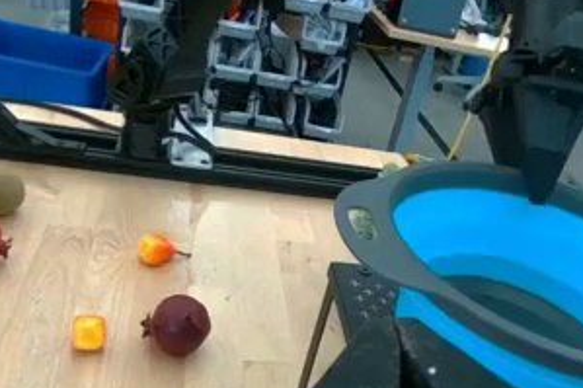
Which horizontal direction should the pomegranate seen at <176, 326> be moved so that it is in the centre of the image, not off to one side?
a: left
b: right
b: right
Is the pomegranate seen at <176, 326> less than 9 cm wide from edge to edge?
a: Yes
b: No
a: Yes
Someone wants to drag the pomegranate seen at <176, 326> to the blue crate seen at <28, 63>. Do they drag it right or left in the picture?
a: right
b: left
b: left
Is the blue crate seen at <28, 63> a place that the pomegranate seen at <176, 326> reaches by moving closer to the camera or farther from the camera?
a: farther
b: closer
a: farther
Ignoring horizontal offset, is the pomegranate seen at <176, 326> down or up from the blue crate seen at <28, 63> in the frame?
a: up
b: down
b: down
